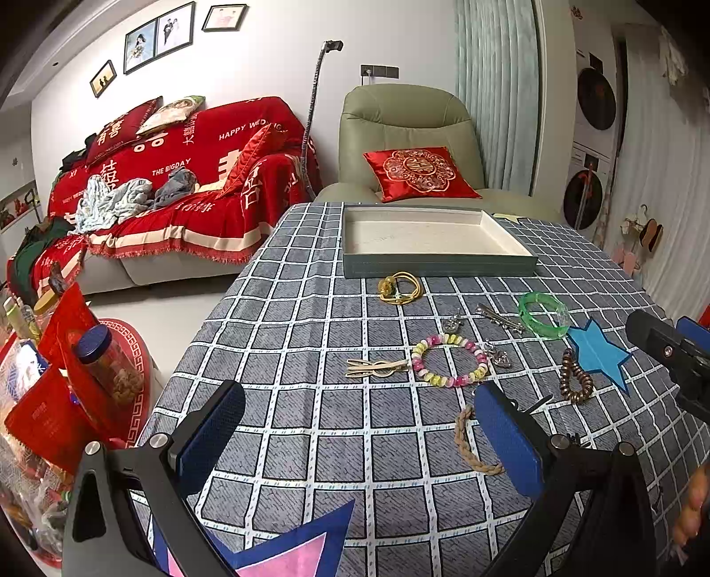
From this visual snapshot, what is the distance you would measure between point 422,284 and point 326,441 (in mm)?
230

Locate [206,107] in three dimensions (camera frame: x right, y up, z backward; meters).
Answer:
(-1.058, 1.368, -1.326)

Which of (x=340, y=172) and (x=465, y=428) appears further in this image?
(x=340, y=172)

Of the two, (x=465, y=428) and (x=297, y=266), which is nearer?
(x=465, y=428)

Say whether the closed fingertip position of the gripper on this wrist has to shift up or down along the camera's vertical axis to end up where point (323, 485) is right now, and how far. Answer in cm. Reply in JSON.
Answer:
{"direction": "down", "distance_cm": 8.7}

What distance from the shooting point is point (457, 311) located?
296 mm

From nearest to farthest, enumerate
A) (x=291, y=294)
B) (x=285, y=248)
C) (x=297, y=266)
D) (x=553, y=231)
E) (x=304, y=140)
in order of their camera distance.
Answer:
(x=291, y=294)
(x=297, y=266)
(x=285, y=248)
(x=553, y=231)
(x=304, y=140)

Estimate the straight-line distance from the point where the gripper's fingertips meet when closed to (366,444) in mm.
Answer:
83

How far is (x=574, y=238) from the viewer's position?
522mm

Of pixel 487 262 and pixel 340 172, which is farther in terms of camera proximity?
pixel 340 172

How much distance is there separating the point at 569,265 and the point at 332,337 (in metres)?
0.46

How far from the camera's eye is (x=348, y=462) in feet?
0.55

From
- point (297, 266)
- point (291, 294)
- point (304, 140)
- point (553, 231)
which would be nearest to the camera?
point (291, 294)

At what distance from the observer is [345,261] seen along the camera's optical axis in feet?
1.10

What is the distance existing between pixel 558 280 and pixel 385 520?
415 mm

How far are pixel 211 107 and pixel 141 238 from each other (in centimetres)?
113.5

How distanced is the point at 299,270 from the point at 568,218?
2.01 meters

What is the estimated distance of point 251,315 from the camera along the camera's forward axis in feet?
0.97

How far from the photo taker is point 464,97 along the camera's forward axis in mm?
1322

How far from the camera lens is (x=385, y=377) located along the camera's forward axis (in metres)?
0.23

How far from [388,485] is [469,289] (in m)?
0.26

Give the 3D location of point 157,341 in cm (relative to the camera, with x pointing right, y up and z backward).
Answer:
(-92.2, -17.5, -100.4)

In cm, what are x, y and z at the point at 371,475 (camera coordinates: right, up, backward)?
(0.9, -11.6, -16.0)

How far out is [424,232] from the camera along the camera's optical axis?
468 mm

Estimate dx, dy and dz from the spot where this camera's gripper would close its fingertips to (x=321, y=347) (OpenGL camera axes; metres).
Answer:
(-0.034, -0.007, -0.128)

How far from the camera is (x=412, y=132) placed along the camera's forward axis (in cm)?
119.7

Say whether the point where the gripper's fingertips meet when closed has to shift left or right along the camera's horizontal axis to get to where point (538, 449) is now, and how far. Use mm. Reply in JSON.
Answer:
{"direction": "right", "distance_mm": 53}
